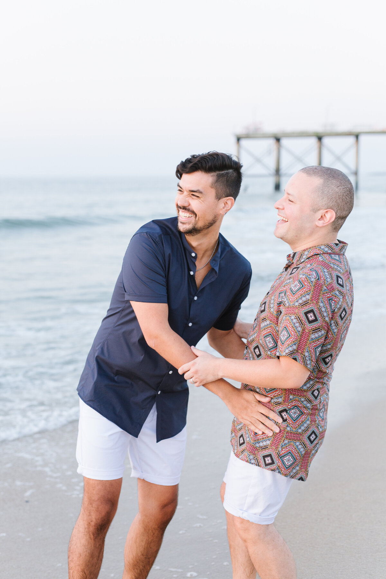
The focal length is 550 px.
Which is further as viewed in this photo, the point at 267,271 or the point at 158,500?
the point at 267,271

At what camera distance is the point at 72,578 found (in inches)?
94.0

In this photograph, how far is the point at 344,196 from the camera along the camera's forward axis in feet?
6.64

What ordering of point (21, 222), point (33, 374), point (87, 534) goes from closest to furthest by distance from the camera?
point (87, 534) < point (33, 374) < point (21, 222)

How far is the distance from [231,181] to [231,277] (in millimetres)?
448

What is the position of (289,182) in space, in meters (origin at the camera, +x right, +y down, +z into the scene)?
(0.37, -0.41, 2.13)

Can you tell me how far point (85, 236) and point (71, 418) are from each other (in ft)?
52.4

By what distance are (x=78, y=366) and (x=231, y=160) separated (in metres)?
4.02

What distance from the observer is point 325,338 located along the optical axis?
2006 millimetres

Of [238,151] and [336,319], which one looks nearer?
[336,319]

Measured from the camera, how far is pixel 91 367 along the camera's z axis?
8.22 feet

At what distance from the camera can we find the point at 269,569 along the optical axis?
2.10 metres

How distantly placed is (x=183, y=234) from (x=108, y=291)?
7.67 m

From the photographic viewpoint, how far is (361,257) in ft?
43.2

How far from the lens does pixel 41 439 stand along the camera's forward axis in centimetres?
434

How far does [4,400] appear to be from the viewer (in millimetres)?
5043

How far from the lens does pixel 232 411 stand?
7.54 ft

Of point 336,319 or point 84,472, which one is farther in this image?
point 84,472

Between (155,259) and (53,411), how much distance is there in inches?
117

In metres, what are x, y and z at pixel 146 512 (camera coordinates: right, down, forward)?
(-0.22, 1.06, 2.62)

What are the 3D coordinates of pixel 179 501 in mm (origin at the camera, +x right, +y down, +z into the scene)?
(-87, 1323, 3449)

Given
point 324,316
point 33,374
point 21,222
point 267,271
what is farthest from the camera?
point 21,222

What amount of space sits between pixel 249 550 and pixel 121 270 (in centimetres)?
124
